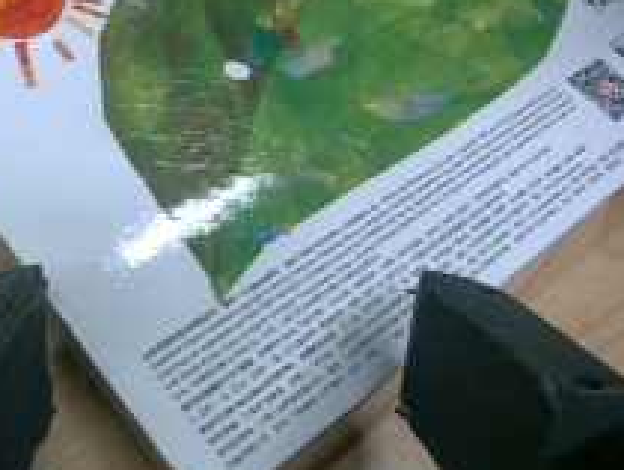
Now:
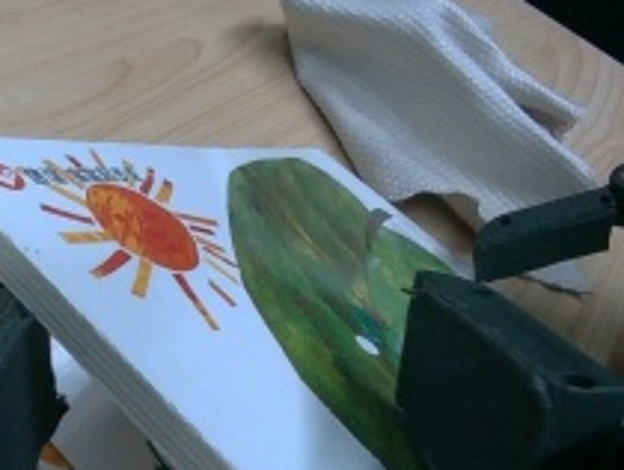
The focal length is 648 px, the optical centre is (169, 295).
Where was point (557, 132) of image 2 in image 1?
out of view
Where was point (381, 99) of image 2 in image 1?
out of view
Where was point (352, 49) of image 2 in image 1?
out of view
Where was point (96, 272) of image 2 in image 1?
moved
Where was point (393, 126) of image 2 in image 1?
out of view
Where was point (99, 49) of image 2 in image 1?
out of view
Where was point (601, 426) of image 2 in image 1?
on the gripper
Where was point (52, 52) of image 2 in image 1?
out of view
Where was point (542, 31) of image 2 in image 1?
out of view
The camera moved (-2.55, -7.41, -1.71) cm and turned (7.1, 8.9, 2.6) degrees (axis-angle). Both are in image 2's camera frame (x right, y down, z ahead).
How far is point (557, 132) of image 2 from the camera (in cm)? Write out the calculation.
Match in image 1: out of view, so can't triangulate
Depth by eye ≈ 28.1 cm
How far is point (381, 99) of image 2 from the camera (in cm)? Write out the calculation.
Match in image 1: out of view, so can't triangulate
Depth by eye ≈ 27.2 cm
